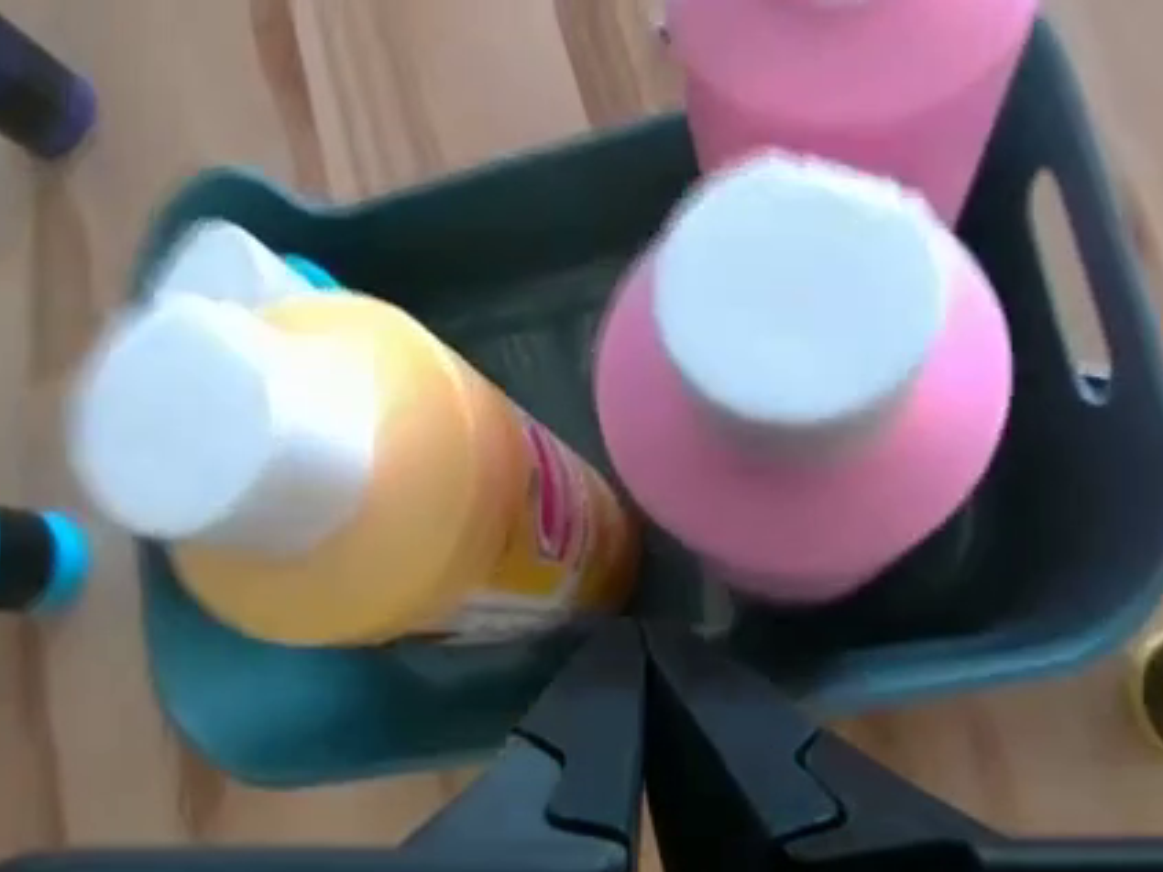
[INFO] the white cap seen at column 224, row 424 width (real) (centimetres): 3
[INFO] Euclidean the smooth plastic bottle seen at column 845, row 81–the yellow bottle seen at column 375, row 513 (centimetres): 8
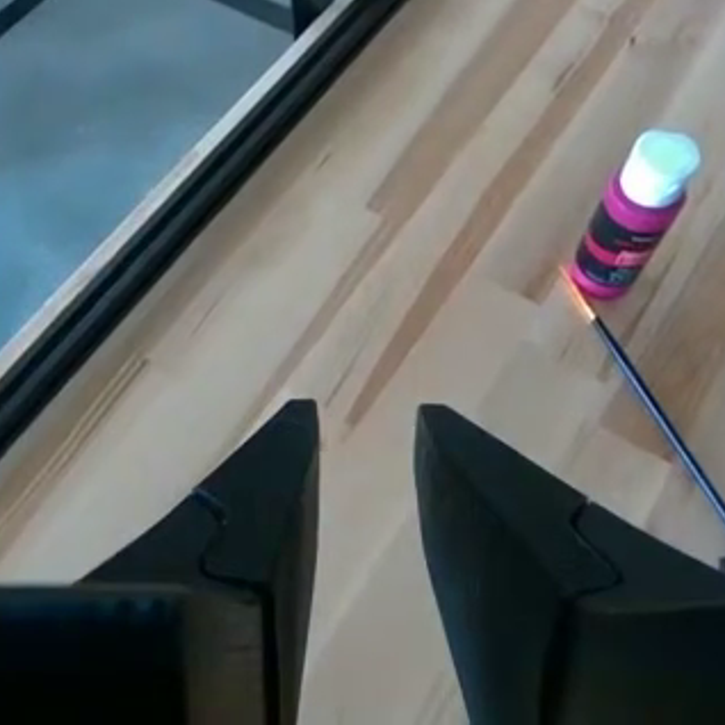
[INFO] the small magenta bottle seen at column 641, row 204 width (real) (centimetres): 3
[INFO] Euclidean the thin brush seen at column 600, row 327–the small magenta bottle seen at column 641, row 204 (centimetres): 8
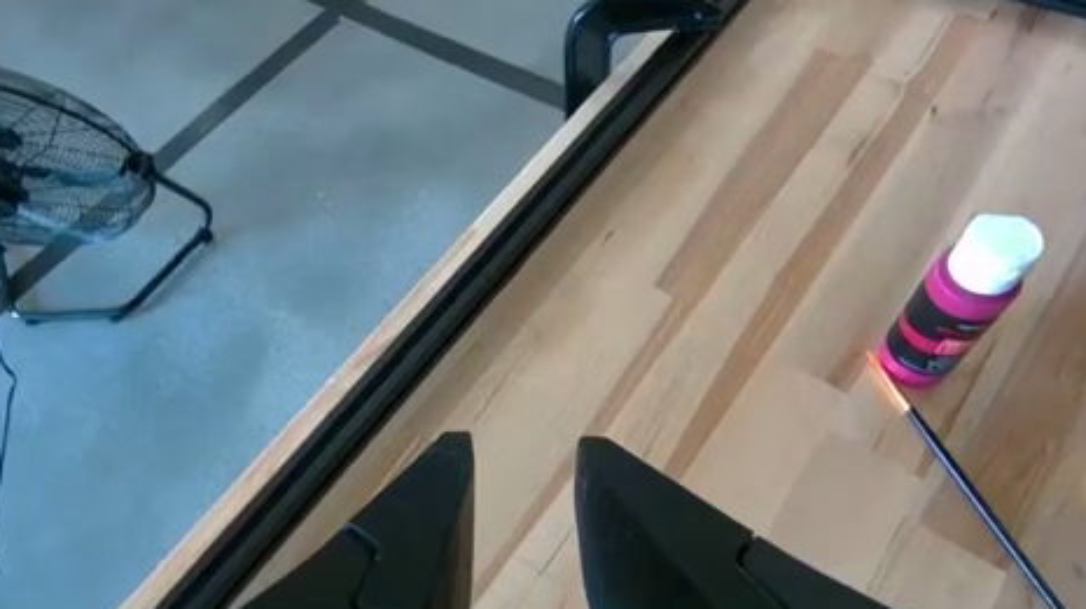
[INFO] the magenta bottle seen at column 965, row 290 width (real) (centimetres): 3
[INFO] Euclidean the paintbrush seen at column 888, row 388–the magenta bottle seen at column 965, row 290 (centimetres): 8
